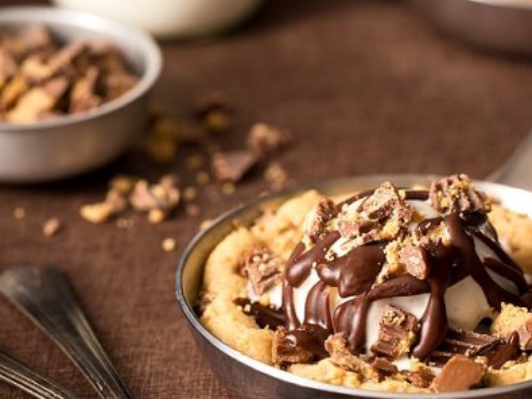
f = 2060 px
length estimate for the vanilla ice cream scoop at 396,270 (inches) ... 2.6
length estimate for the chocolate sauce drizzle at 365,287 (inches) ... 2.7
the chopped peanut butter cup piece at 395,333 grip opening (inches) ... 0.5
